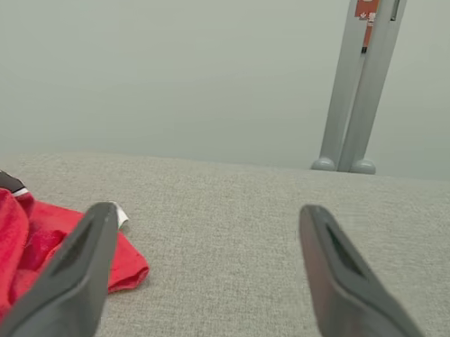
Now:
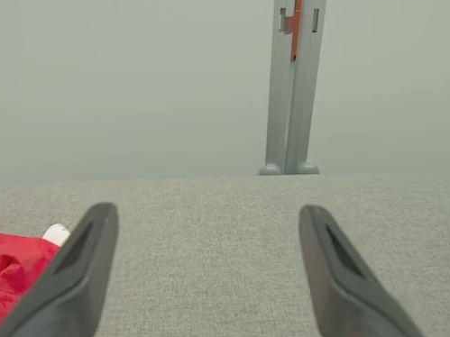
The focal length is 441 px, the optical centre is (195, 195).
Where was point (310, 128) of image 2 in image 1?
[373, 124]
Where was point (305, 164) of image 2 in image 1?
[361, 161]
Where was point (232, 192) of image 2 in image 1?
[296, 186]
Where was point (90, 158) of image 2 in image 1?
[138, 132]
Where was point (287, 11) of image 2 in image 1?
out of view
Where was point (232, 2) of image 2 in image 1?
out of view
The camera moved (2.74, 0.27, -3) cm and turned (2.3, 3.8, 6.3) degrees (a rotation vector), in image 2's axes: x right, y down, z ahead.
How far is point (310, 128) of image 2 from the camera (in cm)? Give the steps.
Match in image 1: (373, 124)
Lens distortion: small
Without the rotation = (373, 124) rotated by (-2.3, -3.8, -6.3) degrees = (331, 127)
Disparity in x = 331 - 310 = 21 px
Pixels from centre = 331 - 195 = 136 px
Depth = (focal length * move right - pixels from centre * move ahead) / disparity = (441 * 2.74 - 136 * (-3)) / 21 = (1208.34 - (-408)) / 21 = 1616.34 / 21 = 77.0 cm
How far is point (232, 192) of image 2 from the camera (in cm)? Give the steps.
Match in image 1: (296, 186)
Lens distortion: small
Without the rotation = (296, 186) rotated by (-2.3, -3.8, -6.3) degrees = (265, 194)
Disparity in x = 265 - 232 = 33 px
Pixels from centre = 265 - 195 = 70 px
Depth = (focal length * move right - pixels from centre * move ahead) / disparity = (441 * 2.74 - 70 * (-3)) / 33 = (1208.34 - (-210)) / 33 = 1418.34 / 33 = 43.0 cm
